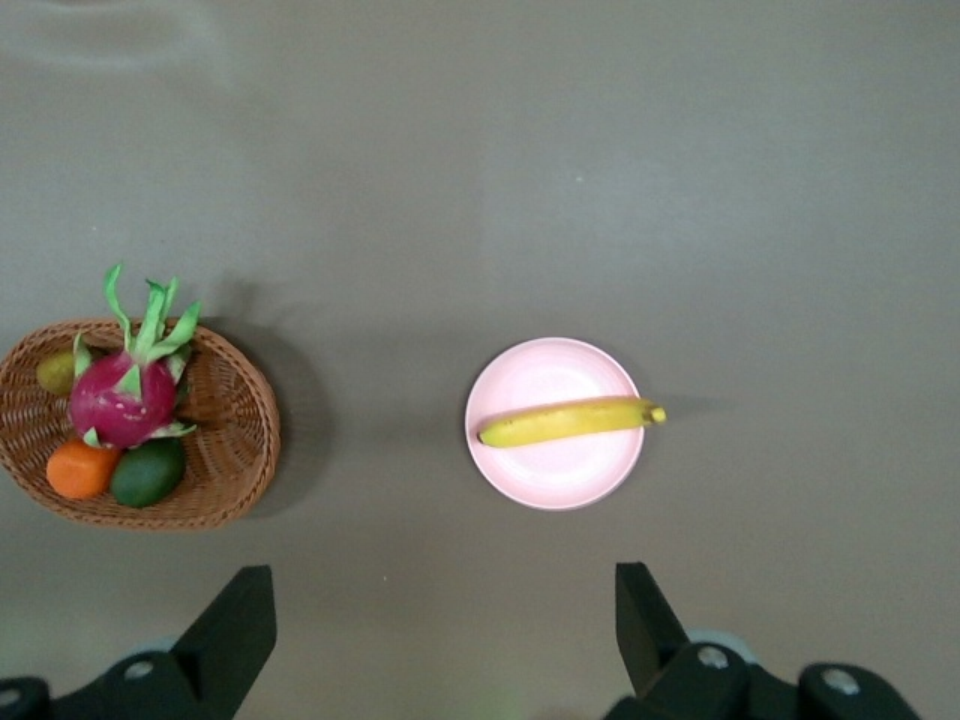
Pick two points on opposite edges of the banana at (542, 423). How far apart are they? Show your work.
Real span ≈ 19.5 cm
Edge pixels: (478, 434), (659, 405)
Span in the image = √((659 - 478)² + (434 - 405)²) = 183 px
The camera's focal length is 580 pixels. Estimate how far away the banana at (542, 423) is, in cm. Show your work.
Distance from the camera = focal length · real span / span in the image = 580 · 19.5 / 183 = 61.8 cm
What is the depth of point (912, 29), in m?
0.570
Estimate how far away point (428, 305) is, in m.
0.657
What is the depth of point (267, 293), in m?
0.672
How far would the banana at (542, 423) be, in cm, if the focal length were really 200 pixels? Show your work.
Distance from the camera = focal length · real span / span in the image = 200 · 19.5 / 183 = 21.3 cm
